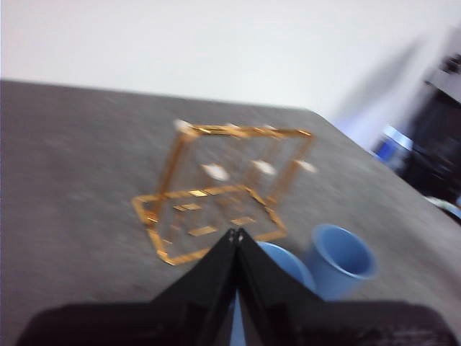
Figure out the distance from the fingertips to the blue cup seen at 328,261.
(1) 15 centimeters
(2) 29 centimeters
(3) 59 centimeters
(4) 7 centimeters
(2)

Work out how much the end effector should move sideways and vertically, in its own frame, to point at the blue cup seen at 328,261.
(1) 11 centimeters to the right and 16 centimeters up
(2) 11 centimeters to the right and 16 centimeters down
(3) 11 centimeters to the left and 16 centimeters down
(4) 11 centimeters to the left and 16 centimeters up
(2)

